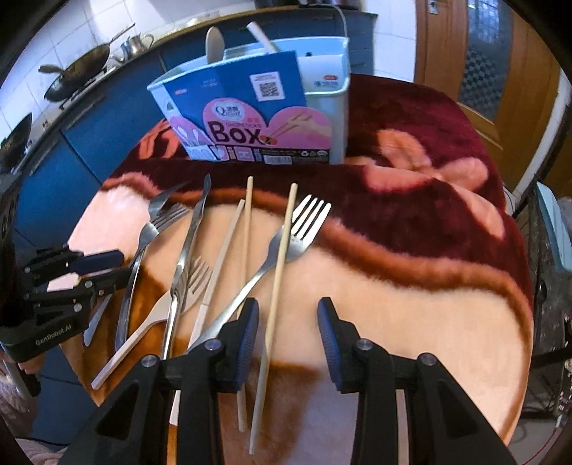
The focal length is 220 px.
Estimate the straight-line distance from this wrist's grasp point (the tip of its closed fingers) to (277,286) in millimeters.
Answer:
15

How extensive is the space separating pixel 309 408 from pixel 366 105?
33.1cm

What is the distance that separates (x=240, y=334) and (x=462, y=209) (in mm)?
186

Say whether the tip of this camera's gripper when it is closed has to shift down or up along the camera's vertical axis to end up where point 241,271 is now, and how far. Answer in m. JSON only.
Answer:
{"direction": "up", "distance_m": 0.021}

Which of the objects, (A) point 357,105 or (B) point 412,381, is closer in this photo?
(B) point 412,381

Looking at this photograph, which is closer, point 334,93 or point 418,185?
point 334,93

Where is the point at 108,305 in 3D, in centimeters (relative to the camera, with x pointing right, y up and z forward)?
(-16.9, -5.4, 15.1)

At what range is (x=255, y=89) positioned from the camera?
0.405 feet

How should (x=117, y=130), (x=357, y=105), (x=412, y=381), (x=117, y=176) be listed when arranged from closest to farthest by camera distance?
1. (x=412, y=381)
2. (x=357, y=105)
3. (x=117, y=176)
4. (x=117, y=130)

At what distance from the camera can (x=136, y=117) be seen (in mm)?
484

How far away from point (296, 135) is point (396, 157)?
11.4 centimetres

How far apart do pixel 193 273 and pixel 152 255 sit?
0.053 metres

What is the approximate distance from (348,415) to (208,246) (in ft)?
0.493

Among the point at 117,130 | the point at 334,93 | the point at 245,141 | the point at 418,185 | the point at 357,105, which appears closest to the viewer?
the point at 334,93

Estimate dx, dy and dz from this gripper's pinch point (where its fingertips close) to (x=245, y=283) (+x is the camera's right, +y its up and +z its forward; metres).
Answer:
(-0.028, 0.013, 0.013)

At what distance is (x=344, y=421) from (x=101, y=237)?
12.08 inches

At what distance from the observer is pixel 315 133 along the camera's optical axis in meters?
0.156

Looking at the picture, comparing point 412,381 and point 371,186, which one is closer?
point 412,381

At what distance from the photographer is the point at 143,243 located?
0.533 feet

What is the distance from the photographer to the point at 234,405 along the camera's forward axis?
10.3 centimetres

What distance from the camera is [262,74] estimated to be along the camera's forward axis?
0.111 m

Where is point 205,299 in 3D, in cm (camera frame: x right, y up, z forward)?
(-5.4, -3.4, 13.7)

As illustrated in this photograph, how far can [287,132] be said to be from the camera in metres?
0.159

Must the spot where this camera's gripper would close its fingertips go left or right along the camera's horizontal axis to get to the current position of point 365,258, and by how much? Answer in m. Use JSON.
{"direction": "right", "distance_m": 0.050}

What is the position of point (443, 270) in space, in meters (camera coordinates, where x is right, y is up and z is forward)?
(0.106, -0.015, 0.120)

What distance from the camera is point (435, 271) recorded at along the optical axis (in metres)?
0.121

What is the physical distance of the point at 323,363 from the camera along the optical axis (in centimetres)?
10.9
